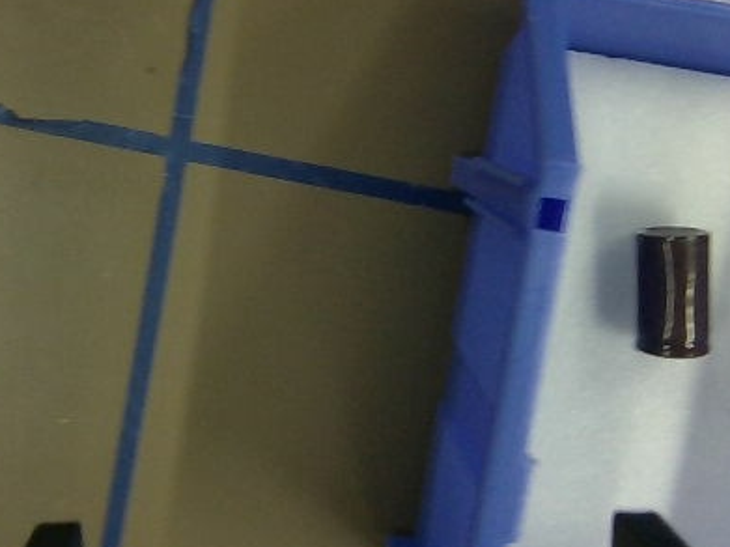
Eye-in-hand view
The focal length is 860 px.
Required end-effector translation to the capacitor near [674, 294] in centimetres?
Right by 16.2 cm, up by 0.4 cm, forward by 22.0 cm.
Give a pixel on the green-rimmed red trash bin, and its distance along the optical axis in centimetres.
No green-rimmed red trash bin in view.
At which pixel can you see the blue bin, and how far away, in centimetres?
[510, 329], 29.5 cm
